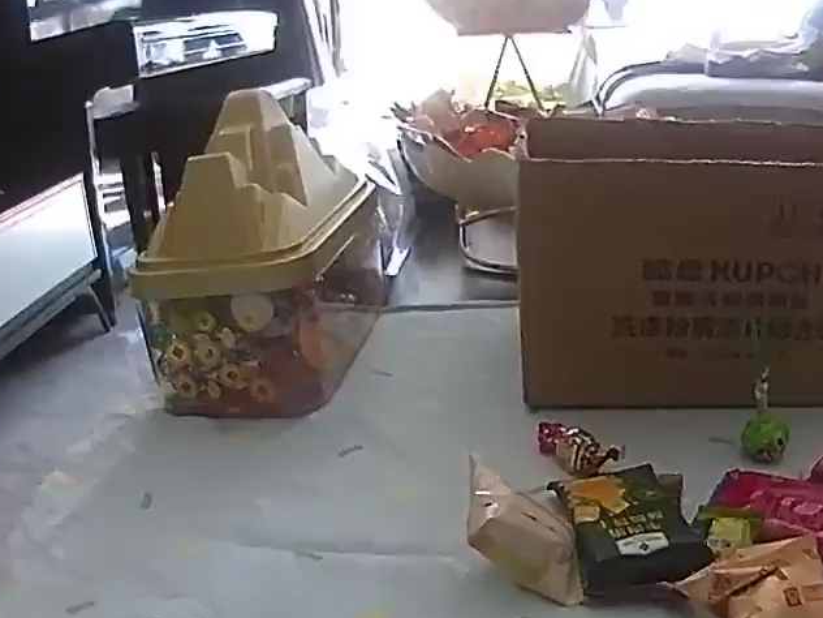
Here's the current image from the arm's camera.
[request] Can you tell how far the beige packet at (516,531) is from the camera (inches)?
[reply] 12.7
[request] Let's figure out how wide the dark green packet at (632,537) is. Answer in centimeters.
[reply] 5.0
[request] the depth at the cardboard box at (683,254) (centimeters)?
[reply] 42.7
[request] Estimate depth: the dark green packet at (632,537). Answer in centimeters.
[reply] 33.1
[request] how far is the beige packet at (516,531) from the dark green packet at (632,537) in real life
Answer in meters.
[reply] 0.049
